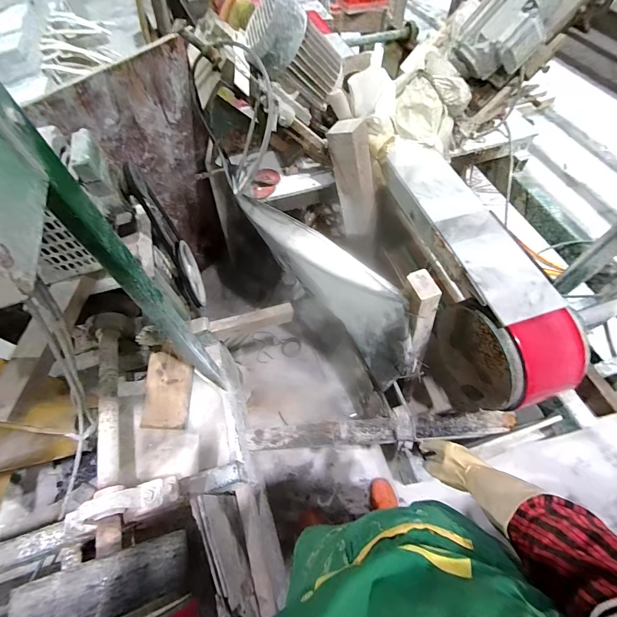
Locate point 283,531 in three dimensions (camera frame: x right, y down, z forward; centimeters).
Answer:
(-8.8, 79.6, 113.9)

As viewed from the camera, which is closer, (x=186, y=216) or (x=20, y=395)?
(x=20, y=395)

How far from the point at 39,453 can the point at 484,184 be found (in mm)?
2383

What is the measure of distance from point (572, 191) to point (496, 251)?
5.935ft

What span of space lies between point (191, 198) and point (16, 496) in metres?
1.29

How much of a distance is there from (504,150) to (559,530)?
1.30 meters

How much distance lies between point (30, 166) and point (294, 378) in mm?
1193

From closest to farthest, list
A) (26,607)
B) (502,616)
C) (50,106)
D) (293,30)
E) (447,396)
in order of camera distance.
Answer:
(502,616) < (26,607) < (293,30) < (50,106) < (447,396)

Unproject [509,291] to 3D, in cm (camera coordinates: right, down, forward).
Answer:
(43.3, -3.8, 68.9)

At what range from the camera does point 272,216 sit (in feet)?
3.11

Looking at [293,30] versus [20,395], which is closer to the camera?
[20,395]

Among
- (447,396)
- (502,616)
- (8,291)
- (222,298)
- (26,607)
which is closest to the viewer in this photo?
(502,616)

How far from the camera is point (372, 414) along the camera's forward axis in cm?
119.0

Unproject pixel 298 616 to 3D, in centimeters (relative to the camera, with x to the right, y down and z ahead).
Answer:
(-0.8, 26.2, 27.2)

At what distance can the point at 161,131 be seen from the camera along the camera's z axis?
1.04 m

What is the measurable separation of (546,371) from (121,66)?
4.154ft

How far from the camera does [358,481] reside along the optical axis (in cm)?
118.6

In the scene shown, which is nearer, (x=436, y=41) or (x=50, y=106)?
(x=50, y=106)

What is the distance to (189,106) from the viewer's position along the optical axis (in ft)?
3.51

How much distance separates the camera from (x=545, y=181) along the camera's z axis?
6.762 feet

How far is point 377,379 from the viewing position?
1109mm

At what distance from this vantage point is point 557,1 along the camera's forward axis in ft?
2.59

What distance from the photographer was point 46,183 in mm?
331
